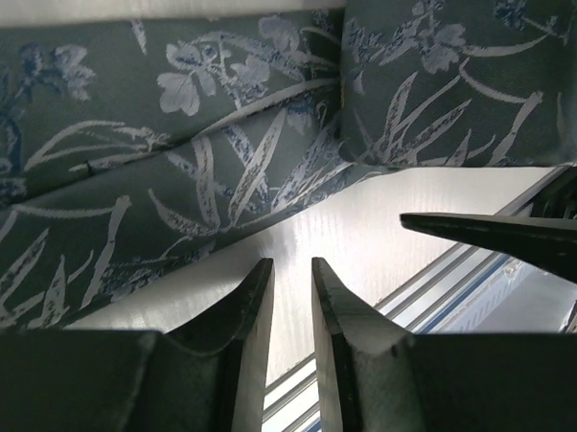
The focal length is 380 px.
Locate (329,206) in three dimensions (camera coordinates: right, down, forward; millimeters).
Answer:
(17, -4, 158)

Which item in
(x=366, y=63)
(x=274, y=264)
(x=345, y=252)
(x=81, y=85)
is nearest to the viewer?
(x=81, y=85)

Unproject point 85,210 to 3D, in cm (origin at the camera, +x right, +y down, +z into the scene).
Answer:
(-4.7, -0.1, 8.5)

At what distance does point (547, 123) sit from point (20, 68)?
0.124 metres

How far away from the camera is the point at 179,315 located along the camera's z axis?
130 millimetres

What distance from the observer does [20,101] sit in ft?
0.243

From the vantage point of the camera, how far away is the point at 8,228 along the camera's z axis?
0.078 metres

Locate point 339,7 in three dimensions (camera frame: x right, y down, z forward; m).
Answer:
(0.017, -0.069, 0.121)

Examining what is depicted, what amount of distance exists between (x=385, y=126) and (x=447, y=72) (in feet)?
0.071

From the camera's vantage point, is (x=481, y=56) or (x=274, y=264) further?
(x=274, y=264)

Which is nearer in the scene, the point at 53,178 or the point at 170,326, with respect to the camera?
the point at 53,178

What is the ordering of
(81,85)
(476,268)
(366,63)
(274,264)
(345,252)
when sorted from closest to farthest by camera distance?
1. (81,85)
2. (366,63)
3. (274,264)
4. (345,252)
5. (476,268)

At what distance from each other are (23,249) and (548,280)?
22.56 inches

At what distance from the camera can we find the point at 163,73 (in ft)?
0.297

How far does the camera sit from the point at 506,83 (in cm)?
9.7

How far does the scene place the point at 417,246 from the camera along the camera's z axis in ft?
0.732

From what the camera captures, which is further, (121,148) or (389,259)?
(389,259)

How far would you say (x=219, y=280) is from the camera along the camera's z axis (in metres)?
0.136

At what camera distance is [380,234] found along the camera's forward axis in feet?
0.627

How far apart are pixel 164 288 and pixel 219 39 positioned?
0.078 metres

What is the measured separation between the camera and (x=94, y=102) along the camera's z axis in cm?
8.1

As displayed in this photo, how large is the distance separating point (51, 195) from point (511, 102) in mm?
116
